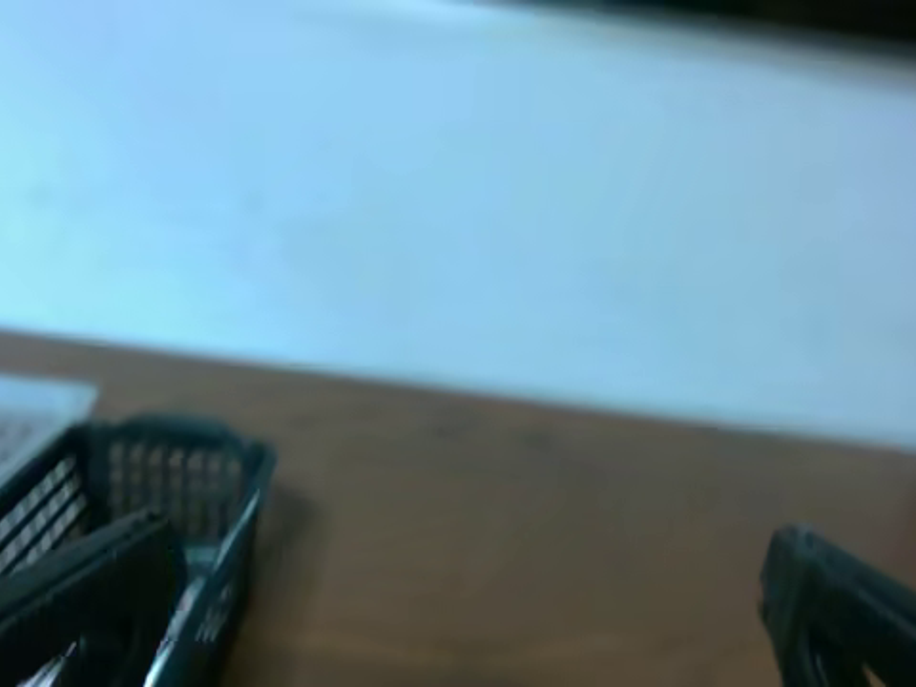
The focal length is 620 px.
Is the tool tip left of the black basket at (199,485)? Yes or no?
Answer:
No.
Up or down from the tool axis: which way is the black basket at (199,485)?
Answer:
Down.
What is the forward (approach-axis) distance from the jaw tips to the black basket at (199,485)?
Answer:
23.5 cm.
